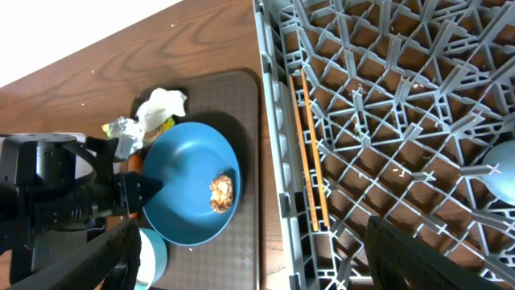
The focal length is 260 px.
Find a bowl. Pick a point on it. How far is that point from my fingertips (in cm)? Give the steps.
Where the fingertips would meet: at (254, 239), depth ≈ 9.5 cm
Bowl: at (190, 156), depth ≈ 49.4 cm
Ahead = object depth − fingertip depth = 49.4 − 9.5 = 39.9 cm
Right of the fingertips ≈ -12.2 cm
Down from the fingertips ≈ -1.0 cm
Total distance = √(ahead² + right² + down²) = √(39.9² + (-12.2)² + (-1.0)²) = 41.7 cm
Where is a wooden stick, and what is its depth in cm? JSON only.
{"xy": [292, 88], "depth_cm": 41.1}
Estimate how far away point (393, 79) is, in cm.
36.6
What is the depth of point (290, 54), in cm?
42.7
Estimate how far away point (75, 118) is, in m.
0.66
